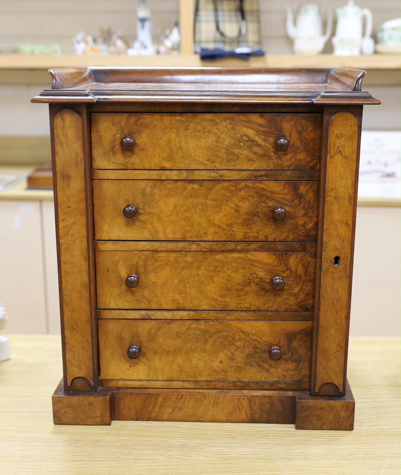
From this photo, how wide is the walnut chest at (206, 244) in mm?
The span of the walnut chest at (206, 244) from edge to edge is 431 mm.
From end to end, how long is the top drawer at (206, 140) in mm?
Along its longest axis, the top drawer at (206, 140) measures 271 mm.
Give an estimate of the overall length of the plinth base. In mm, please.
The span of the plinth base along its longest direction is 379 mm.
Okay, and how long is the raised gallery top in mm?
Along its longest axis, the raised gallery top measures 442 mm.
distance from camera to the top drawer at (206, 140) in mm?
The distance between the lens and the top drawer at (206, 140) is 1015 mm.
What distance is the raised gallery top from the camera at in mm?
The raised gallery top lies at roughly 1120 mm from the camera.
